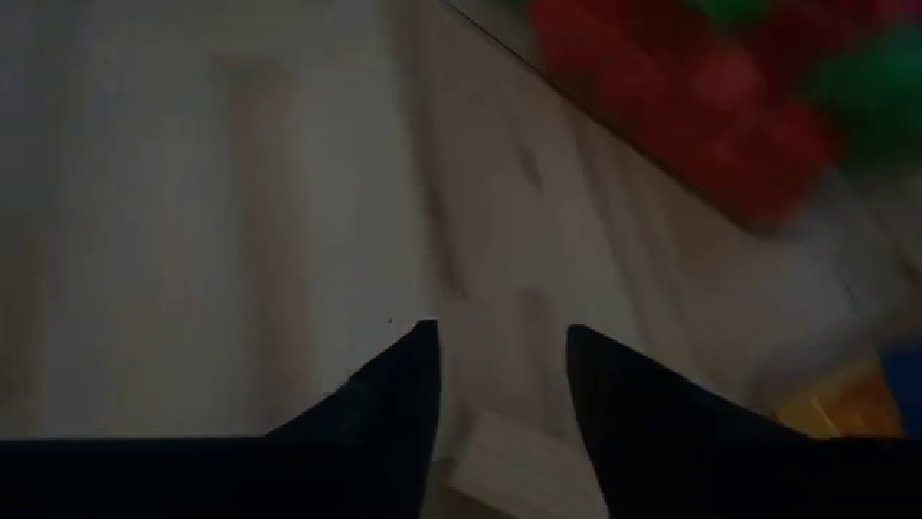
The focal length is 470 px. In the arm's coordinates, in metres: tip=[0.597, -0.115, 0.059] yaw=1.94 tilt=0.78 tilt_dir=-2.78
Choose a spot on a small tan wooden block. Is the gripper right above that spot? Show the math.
Small tan wooden block: at (513, 441)
Going straight down, the gripper lands at: (493, 384)
Error right in the picture ≈ 0.007 m
Error up in the picture ≈ -0.019 m
Picture right, in the arm's axes = (cos(yaw), sin(yaw)) = (cos(1.94), sin(1.94)) = (-0.361, 0.933)
Picture up, in the arm's axes = (-sin(yaw), cos(yaw)) = (-0.933, -0.361)
Move = error right × picture right + error up × picture up = 0.007 × (-0.361, 0.933) + (-0.019) × (-0.933, -0.361) = (0.015, 0.013) m
Goal = tip + move = (0.597, -0.115) + (0.015, 0.013) = (0.612, -0.102) m
Length of the move = √(0.015² + 0.013²) = 0.01985 m
Lined up (within 0.02 m)? 0.01985 < 0.02, so yes
